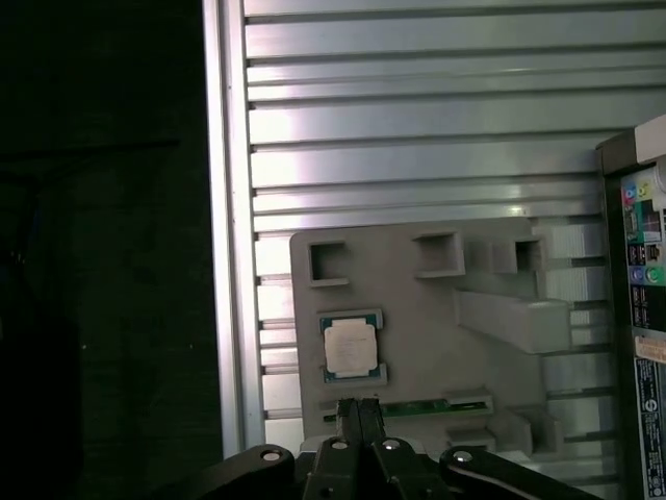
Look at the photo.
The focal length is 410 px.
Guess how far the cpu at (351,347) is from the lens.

34.8 cm

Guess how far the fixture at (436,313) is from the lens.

36.6 cm

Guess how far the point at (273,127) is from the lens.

37.6 cm

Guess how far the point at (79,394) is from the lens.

118.7 cm

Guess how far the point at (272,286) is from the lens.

37.2 cm

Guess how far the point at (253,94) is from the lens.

37.6 cm

